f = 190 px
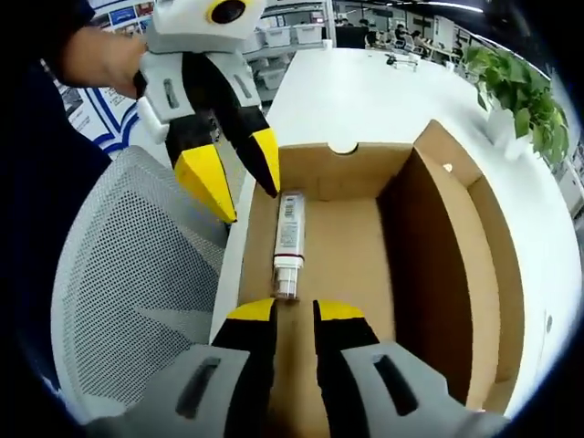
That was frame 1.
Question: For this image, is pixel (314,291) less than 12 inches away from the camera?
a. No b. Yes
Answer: b

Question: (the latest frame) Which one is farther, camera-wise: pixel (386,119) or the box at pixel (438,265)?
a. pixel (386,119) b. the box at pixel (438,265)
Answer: a

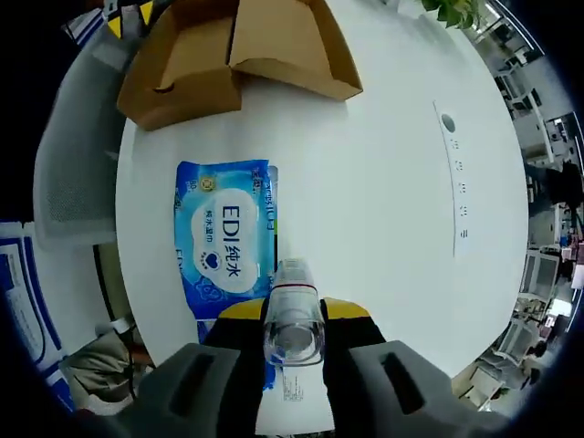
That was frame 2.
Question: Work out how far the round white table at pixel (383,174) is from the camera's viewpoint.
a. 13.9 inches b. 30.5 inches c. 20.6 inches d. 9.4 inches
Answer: d

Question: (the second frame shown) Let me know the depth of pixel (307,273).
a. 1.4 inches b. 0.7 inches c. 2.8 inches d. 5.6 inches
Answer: d

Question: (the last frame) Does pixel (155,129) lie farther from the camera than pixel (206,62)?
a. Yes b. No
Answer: a

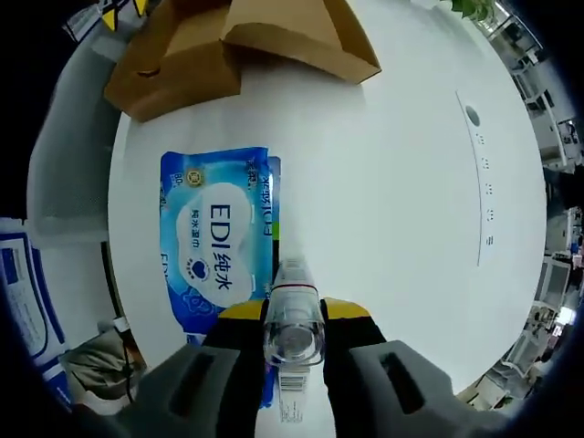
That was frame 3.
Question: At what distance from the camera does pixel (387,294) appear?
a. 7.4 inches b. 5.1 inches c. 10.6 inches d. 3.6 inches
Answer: a

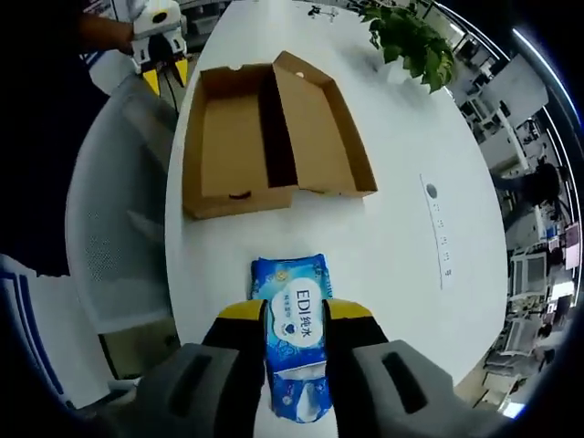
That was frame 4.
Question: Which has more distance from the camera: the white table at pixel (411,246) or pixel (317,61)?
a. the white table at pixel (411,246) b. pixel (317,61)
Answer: b

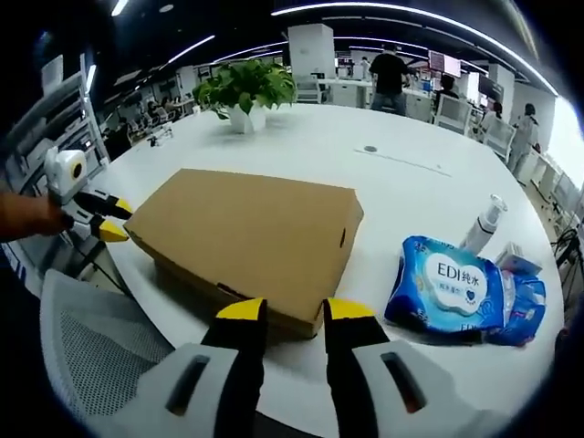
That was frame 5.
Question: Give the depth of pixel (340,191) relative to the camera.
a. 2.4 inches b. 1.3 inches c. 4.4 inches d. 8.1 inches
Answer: d

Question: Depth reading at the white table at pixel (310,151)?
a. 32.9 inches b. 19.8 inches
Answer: b

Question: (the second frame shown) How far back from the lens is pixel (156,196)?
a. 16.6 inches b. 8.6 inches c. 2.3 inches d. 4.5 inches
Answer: b

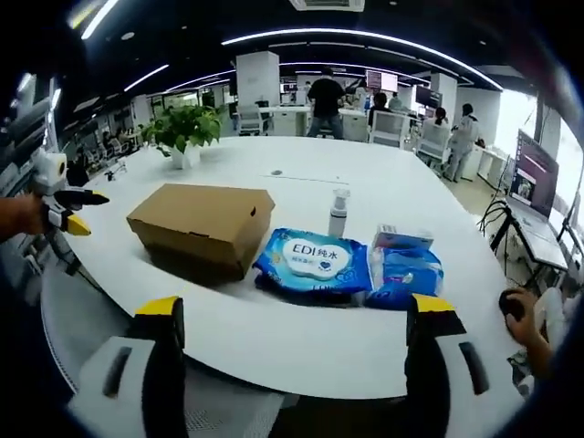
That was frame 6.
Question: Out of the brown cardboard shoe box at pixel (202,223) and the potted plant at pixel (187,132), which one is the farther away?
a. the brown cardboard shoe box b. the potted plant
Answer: b

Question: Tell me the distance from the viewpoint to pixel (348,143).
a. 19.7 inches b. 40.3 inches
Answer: b

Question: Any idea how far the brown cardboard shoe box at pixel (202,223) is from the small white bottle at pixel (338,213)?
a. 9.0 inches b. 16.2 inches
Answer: a

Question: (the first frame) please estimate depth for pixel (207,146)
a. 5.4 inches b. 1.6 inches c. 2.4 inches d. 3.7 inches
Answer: d

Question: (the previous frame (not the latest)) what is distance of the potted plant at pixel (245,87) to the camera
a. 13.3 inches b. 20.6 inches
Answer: b

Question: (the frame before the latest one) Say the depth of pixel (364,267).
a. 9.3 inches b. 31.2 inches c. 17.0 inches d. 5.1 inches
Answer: a

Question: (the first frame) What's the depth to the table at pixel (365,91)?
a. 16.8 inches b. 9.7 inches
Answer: a

